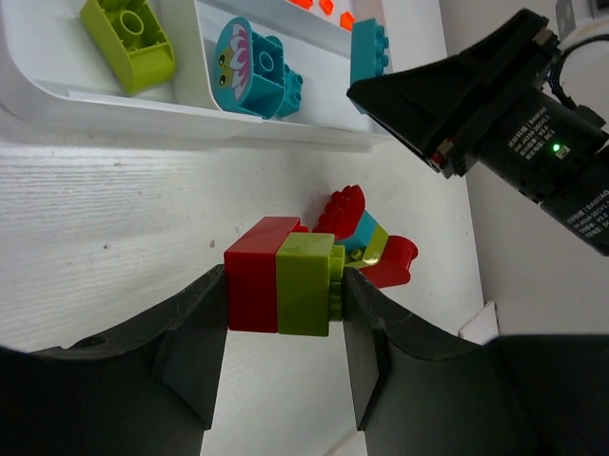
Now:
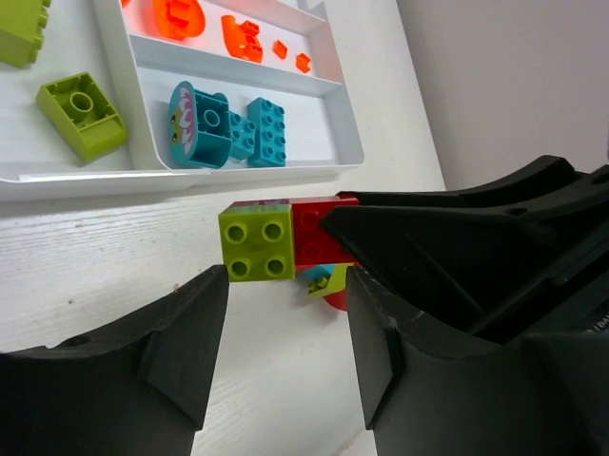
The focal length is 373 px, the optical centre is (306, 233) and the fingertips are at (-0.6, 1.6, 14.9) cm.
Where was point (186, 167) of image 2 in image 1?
[237, 112]
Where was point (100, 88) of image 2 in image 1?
[151, 11]
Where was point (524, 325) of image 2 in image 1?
out of view
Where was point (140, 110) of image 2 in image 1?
[193, 42]
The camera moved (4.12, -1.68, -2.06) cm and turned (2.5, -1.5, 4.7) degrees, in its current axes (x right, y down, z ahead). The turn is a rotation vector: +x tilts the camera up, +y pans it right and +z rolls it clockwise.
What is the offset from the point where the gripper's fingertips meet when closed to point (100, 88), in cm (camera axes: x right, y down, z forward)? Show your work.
In image 1: (151, 11)
Lens distortion: small
With the camera's turn undone = (151, 11) rotated by (-2.5, 1.5, -4.7) degrees = (149, 47)
Disparity in x = 149 - 100 = 49 px
Pixels from centre = 149 - 306 = -157 px
Depth = (focal length · move right - pixels from centre · move ahead) / disparity = (373 · 4.12 - (-157) · (-2.06)) / 49 = (1536.76 - 323.42) / 49 = 1213.34 / 49 = 24.8 cm
Right of the camera ≈ -13.8 cm
Down from the camera ≈ -9.8 cm
From the fingertips = (right, down, depth) - fingertips = (-13.8, -9.8, 24.8) - (-0.6, 1.6, 14.9) = (-13.2, -11.4, 9.9) cm
Would closing now pinch that exact spot? no
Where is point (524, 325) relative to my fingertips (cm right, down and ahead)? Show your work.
In image 1: out of view, so can't triangulate
Depth by eye ≈ 15.6 cm
Right of the camera = (x - centre x) · depth / focal length = (524 - 306) · 15.6 / 373 = 9.1 cm
Down from the camera = (y - centre y) · depth / focal length = (325 - 233) · 15.6 / 373 = 3.8 cm
From the fingertips = (right, down, depth) - fingertips = (9.1, 3.8, 15.6) - (-0.6, 1.6, 14.9) = (9.7, 2.2, 0.7) cm
Would closing now pinch that exact spot? no
